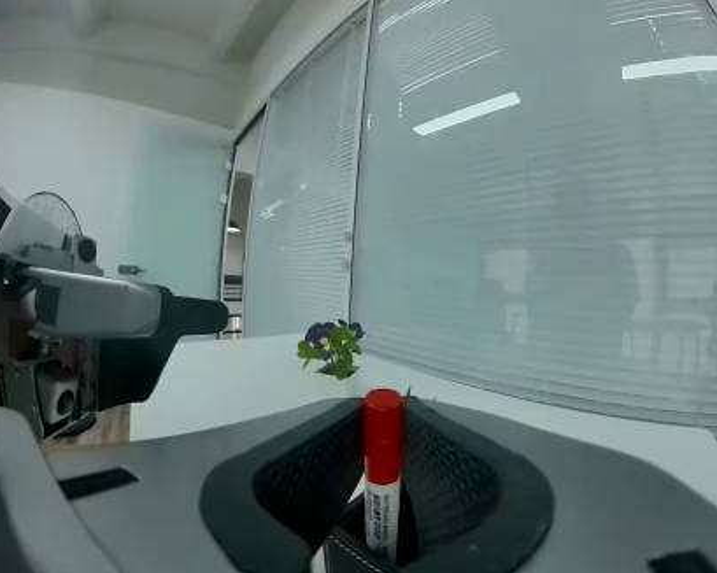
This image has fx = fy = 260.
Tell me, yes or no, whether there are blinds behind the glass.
Yes, there are blinds.

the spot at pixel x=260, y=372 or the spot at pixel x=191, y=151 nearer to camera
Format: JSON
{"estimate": "spot at pixel x=260, y=372"}

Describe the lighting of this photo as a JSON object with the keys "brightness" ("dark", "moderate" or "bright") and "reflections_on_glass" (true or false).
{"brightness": "moderate", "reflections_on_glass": true}

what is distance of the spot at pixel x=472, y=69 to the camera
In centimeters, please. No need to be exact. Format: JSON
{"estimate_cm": 54}

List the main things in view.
Red-capped marker, gripper fingers, another robot arm, flowering plant, white table, glass partition with blinds, door

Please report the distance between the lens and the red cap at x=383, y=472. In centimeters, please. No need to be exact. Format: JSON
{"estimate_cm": 10}

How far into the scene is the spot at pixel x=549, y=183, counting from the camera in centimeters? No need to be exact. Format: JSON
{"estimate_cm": 43}

